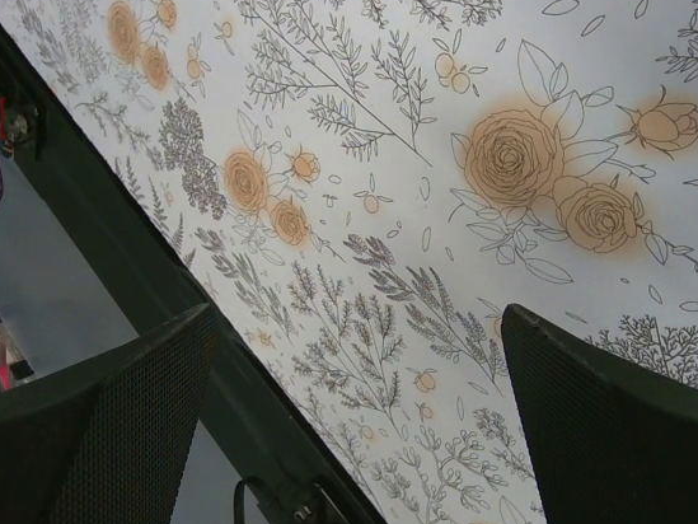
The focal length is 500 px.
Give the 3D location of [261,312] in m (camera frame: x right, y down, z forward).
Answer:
(-0.060, 0.034, 0.346)

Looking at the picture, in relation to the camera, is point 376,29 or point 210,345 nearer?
point 210,345

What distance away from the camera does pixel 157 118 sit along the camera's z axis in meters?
0.351

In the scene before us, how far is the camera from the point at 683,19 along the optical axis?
15.1 cm

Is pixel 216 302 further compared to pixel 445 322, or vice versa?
pixel 216 302

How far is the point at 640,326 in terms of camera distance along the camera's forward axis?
7.45 inches

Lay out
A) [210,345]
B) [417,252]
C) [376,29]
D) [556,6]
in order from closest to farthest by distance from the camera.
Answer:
[210,345], [556,6], [376,29], [417,252]

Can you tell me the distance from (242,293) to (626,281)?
0.806ft

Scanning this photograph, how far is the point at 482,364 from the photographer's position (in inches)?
9.55

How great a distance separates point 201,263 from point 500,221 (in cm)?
23.8

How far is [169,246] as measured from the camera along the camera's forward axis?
0.399 metres

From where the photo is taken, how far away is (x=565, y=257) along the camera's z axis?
0.200m

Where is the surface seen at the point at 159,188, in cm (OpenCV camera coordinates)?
(-14.3, -5.5, 37.8)

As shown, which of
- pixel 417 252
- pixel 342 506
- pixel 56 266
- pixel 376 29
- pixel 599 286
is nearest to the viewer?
pixel 599 286

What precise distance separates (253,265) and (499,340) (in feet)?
0.563

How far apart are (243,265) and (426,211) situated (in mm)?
154

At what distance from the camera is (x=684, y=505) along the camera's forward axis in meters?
0.064

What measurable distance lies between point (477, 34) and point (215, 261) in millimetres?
240

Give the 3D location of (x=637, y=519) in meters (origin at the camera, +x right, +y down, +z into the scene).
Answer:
(0.044, 0.039, 0.075)

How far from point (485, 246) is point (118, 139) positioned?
31.1 centimetres

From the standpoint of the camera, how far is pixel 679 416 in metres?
0.068

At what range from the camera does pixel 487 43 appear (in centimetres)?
19.2

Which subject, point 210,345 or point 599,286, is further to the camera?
point 599,286
